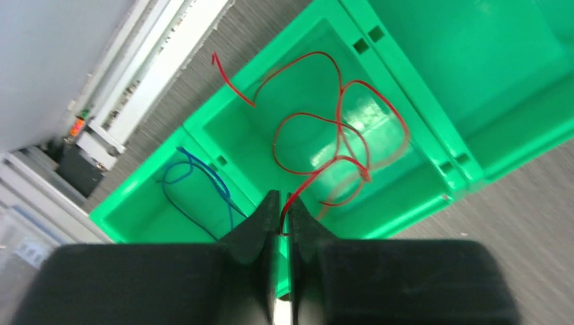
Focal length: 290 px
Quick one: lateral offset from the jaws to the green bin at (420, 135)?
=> Right 0.081 m
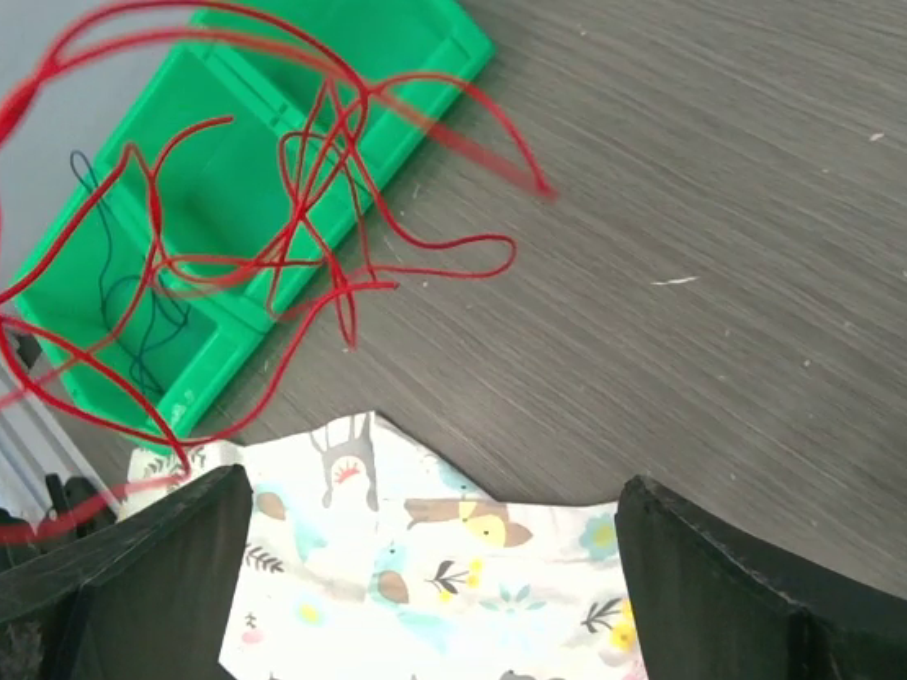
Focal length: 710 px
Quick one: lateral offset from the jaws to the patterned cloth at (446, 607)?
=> Right 0.005 m
